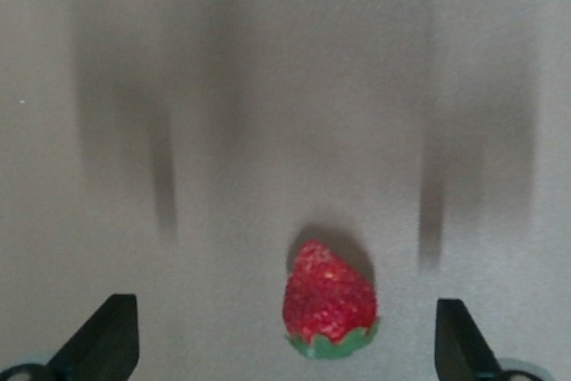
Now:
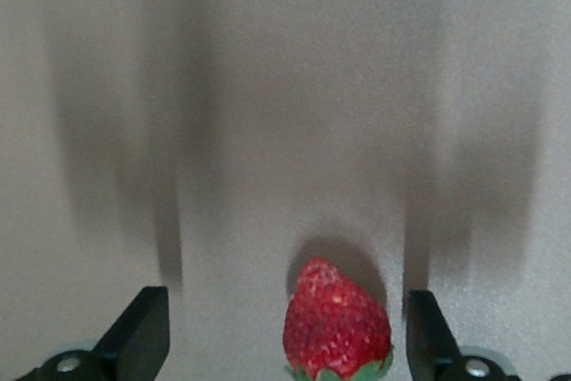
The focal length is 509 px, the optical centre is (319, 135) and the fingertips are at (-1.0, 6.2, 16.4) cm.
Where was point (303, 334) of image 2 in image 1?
[299, 305]
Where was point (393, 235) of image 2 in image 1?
[379, 220]
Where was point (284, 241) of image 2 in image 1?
[284, 226]
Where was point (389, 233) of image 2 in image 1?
[376, 219]
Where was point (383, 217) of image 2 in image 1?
[370, 205]
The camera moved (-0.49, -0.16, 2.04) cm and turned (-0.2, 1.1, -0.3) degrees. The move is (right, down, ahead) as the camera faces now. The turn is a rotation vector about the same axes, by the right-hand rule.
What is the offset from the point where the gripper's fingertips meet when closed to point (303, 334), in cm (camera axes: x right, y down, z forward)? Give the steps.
In image 1: (299, 305)
Lens distortion: small
Without the rotation = (299, 305) rotated by (0.2, -1.1, 0.3) degrees = (288, 303)
Parallax in y = 303 - 334 = -31 px
Pixels from centre = 303 - 135 = 168 px
Depth = (focal length · move down - pixels from centre · move ahead) / parallax = (509 · (-0.16) - 168 · 2.04) / (-31) = (-81.44 - 342.72) / (-31) = -424.16 / (-31) = 13.7 cm
Right of the camera = (x - centre x) · depth / focal length = (303 - 319) · 13.7 / 509 = -0.4 cm
Down from the camera = (y - centre y) · depth / focal length = (334 - 135) · 13.7 / 509 = 5.4 cm
Offset = (right, down, depth) - fingertips = (-0.4, 5.4, 13.7) - (-1.0, 6.2, 16.4) = (0.6, -0.8, -2.7) cm
Between the fingers? maybe
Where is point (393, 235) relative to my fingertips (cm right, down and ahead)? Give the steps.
In image 1: (379, 220)
Lens distortion: small
Without the rotation = (379, 220) rotated by (0.2, -1.1, 0.3) degrees = (369, 218)
Parallax in x = 369 - 393 = -24 px
Pixels from centre = 369 - 319 = 50 px
Depth = (focal length · move right - pixels from centre · move ahead) / parallax = (509 · (-0.49) - 50 · 2.04) / (-24) = (-249.41 - 102) / (-24) = -351.41 / (-24) = 14.6 cm
Right of the camera = (x - centre x) · depth / focal length = (393 - 319) · 14.6 / 509 = 2.1 cm
Down from the camera = (y - centre y) · depth / focal length = (235 - 135) · 14.6 / 509 = 2.9 cm
Offset = (right, down, depth) - fingertips = (2.1, 2.9, 14.6) - (-1.0, 6.2, 16.4) = (3.1, -3.3, -1.8) cm
Between the fingers? no
